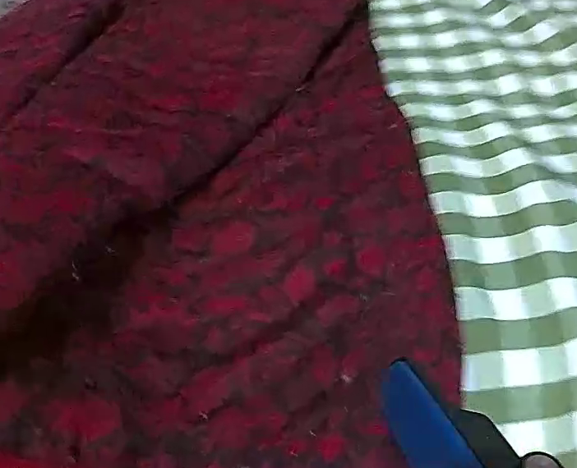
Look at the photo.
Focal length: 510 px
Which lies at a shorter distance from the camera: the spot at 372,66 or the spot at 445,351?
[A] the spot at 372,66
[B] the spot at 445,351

B

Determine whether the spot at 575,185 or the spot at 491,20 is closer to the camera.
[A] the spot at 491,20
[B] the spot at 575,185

B

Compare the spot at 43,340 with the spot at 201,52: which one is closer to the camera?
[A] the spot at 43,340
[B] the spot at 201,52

A

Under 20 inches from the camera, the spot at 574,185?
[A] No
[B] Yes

B

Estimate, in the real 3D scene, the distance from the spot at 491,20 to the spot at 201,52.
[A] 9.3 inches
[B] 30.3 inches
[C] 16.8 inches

A

